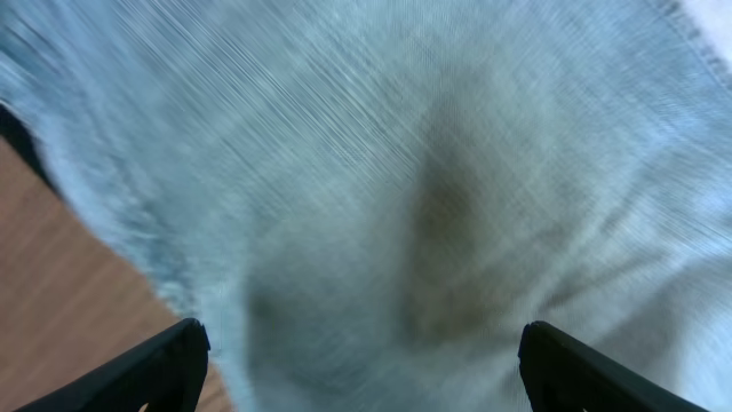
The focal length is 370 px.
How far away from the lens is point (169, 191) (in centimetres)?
13.9

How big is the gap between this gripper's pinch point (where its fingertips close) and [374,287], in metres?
0.057

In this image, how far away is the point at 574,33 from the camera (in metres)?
0.127

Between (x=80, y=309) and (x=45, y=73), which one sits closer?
(x=45, y=73)

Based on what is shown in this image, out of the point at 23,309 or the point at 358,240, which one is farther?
the point at 23,309

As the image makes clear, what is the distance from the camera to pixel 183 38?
124 mm

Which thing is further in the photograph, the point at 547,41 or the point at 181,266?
the point at 181,266

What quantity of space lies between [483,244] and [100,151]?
0.151m

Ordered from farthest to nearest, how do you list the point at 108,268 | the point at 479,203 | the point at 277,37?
the point at 108,268
the point at 479,203
the point at 277,37

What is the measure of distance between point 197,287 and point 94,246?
0.091 metres

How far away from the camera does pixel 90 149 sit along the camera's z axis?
136 mm

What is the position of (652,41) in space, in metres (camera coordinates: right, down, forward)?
(0.100, -0.056, 0.127)

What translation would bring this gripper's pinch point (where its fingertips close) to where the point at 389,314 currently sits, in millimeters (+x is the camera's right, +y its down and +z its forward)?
(11, 11, 60)

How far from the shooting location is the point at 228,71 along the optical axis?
4.89 inches

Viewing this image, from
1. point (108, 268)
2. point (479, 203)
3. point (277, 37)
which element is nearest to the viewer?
point (277, 37)

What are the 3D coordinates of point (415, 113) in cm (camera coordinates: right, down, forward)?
(1.9, -3.3, 13.5)

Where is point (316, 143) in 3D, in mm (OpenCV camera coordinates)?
(-17, -22, 135)

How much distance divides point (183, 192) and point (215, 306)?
0.161 feet

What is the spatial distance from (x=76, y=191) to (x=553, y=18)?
187 millimetres

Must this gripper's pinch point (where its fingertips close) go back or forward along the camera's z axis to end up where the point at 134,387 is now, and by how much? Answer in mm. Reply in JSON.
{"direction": "back", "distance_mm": 28}

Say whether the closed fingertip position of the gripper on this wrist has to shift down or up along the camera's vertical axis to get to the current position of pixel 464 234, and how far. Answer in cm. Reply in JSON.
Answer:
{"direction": "up", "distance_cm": 2.3}

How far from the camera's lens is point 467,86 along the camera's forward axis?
132 millimetres

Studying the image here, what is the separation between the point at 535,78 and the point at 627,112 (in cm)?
3.6

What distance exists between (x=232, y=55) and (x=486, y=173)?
101mm

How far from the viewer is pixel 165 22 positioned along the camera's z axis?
123 millimetres

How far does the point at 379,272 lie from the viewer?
0.151 m

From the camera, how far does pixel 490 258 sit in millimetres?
150
